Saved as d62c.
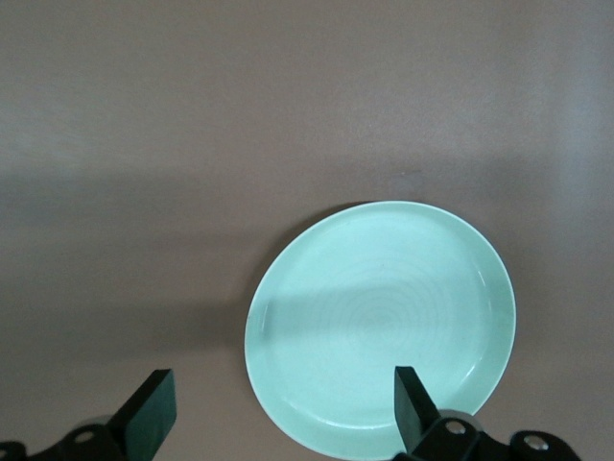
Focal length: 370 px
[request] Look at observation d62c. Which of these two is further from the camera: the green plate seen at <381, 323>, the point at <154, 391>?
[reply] the green plate seen at <381, 323>
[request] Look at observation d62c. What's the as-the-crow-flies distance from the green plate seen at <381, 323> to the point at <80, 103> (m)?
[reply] 0.234 m
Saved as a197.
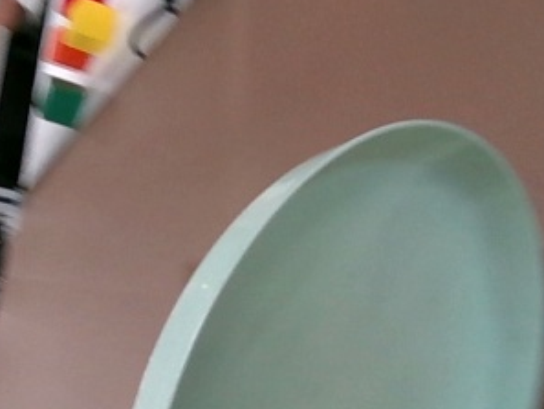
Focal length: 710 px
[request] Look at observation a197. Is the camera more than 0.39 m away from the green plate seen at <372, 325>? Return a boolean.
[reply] false
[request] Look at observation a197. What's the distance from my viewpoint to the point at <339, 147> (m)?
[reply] 0.172 m
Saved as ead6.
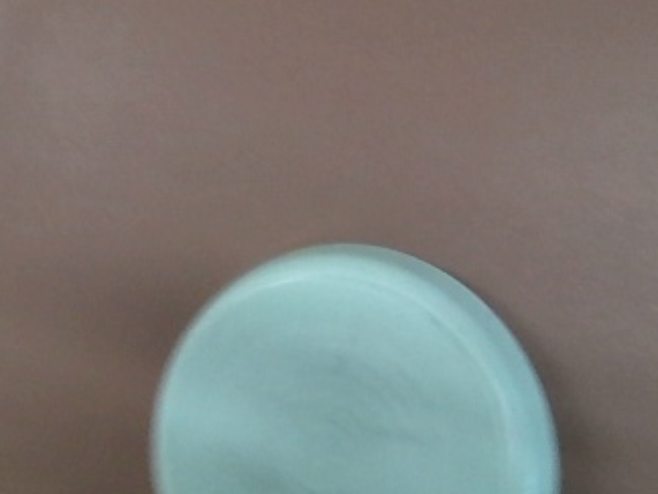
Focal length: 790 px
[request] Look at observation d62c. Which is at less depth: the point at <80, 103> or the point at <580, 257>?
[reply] the point at <80, 103>
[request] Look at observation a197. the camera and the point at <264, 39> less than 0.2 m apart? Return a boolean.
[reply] false
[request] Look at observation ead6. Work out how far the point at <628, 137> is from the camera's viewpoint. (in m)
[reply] 0.335 m
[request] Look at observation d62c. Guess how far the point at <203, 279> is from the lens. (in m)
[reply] 0.241 m
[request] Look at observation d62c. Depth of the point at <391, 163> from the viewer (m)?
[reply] 0.241 m
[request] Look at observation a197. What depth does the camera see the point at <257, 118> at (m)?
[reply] 0.501 m
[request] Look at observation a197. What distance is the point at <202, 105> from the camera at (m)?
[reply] 0.587 m
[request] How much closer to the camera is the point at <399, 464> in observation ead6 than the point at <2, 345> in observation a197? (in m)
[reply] 0.660 m
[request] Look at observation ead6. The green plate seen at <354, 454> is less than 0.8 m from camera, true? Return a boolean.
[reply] true
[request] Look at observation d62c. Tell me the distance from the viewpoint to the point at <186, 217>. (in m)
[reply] 0.232 m
